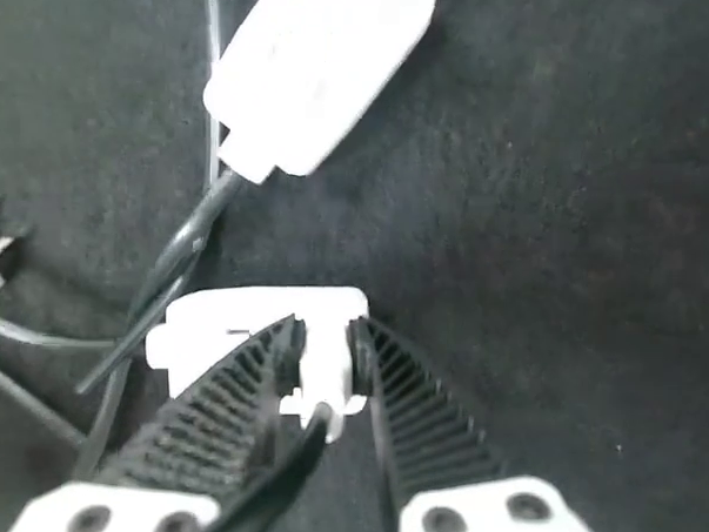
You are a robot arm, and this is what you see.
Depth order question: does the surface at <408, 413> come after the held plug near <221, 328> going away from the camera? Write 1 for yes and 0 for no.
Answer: 0
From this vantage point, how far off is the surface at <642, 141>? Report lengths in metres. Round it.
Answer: approx. 0.12 metres
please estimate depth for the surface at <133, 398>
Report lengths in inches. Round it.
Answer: approx. 6 inches
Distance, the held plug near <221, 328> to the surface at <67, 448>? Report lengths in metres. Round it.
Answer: approx. 0.07 metres
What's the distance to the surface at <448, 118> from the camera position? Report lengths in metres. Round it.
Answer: approx. 0.13 metres
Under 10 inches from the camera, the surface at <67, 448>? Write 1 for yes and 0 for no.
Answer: 1
